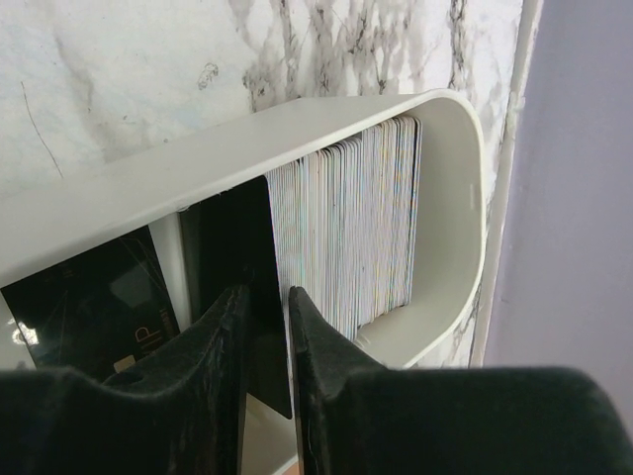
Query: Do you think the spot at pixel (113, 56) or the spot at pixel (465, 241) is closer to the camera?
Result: The nearer to the camera, of the spot at pixel (113, 56) and the spot at pixel (465, 241), is the spot at pixel (113, 56).
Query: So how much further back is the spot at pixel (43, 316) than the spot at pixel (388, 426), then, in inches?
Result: The depth of the spot at pixel (43, 316) exceeds that of the spot at pixel (388, 426) by 4.5 inches.
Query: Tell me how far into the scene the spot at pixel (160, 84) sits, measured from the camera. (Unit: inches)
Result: The distance from the camera to the spot at pixel (160, 84) comes out to 6.4 inches.
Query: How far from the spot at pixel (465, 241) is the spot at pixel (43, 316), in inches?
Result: Measured in 3D, the distance from the spot at pixel (43, 316) to the spot at pixel (465, 241) is 6.8 inches.
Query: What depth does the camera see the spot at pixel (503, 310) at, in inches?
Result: The camera depth at the spot at pixel (503, 310) is 15.7 inches.
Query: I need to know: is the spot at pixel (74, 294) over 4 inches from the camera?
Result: yes
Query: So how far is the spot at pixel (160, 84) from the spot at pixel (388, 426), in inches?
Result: Measured point to point, the spot at pixel (160, 84) and the spot at pixel (388, 426) are 6.4 inches apart.
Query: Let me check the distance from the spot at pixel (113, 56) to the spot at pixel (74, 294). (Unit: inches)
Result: The distance separating the spot at pixel (113, 56) and the spot at pixel (74, 294) is roughly 3.4 inches.
